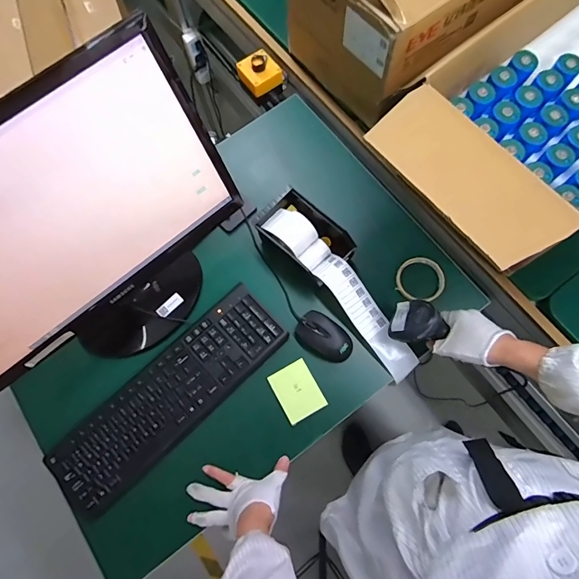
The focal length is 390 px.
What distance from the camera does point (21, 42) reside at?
1.177 meters

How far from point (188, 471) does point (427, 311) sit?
0.477 metres

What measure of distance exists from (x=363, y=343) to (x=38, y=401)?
59.8cm

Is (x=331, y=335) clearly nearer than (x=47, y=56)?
Yes

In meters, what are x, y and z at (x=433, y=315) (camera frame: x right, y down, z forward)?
(0.225, 0.041, 0.612)

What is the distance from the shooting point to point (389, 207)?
80.3 cm

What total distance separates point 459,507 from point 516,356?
0.710ft

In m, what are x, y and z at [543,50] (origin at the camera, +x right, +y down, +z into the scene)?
(0.490, -0.461, 0.757)

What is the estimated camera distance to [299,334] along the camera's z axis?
712 millimetres

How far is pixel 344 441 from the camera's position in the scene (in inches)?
55.10

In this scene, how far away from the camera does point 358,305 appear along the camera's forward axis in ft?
2.321

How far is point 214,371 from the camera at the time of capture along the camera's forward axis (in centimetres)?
69.6

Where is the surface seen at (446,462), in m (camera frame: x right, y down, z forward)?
(0.203, 0.225, 0.509)

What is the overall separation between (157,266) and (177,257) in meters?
0.042

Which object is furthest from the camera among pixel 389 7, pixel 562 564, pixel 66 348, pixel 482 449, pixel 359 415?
pixel 359 415

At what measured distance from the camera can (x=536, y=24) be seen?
0.869 metres

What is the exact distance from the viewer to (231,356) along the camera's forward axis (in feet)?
2.307

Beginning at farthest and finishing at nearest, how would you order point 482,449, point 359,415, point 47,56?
point 359,415 → point 47,56 → point 482,449

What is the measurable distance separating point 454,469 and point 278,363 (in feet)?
1.074

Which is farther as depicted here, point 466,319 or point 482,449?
point 466,319

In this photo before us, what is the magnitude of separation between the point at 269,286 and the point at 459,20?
56.3 cm

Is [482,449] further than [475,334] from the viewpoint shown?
No

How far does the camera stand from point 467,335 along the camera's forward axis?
58.8 centimetres
